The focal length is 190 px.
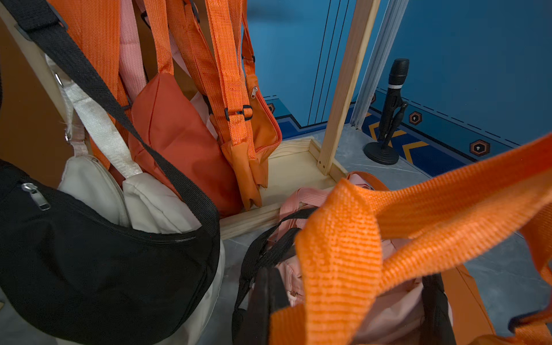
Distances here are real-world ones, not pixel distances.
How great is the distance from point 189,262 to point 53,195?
0.184 meters

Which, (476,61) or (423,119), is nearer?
(476,61)

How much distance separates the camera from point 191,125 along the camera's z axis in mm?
295

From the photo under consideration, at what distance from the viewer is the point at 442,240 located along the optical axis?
0.066 meters

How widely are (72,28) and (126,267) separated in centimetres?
27.5

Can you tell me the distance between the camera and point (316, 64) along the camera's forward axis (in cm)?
66.2

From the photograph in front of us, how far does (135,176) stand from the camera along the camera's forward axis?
27.1 centimetres

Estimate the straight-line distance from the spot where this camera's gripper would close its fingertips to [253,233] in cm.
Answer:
35.5

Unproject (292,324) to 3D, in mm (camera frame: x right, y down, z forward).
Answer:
(7, 47, 62)

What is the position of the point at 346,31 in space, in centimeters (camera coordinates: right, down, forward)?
(25.5, -43.1, 64.4)

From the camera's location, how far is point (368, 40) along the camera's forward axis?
0.384 m

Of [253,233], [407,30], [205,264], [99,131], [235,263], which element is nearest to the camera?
[205,264]

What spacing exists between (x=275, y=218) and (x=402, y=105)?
1.658 feet

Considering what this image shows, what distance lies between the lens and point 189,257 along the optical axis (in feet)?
0.786

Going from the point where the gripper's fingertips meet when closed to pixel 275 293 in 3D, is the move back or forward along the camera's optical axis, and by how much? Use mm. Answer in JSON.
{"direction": "back", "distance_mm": 19}

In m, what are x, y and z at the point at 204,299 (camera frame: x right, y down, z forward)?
(-0.085, 0.156, 0.248)

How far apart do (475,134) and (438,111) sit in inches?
4.60

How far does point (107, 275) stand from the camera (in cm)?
22.9

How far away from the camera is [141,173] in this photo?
0.281 m

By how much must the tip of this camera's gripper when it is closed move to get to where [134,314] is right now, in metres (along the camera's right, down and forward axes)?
(-0.158, 0.107, 0.128)

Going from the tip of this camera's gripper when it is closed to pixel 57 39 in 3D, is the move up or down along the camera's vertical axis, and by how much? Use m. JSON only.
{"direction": "up", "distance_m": 0.154}

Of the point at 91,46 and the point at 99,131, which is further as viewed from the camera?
the point at 99,131

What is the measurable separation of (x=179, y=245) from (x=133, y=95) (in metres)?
0.237

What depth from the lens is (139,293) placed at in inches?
8.91

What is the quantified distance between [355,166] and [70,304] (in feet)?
2.224

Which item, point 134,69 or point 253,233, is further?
point 253,233

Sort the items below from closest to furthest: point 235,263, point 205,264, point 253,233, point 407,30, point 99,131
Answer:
point 205,264 → point 99,131 → point 235,263 → point 253,233 → point 407,30
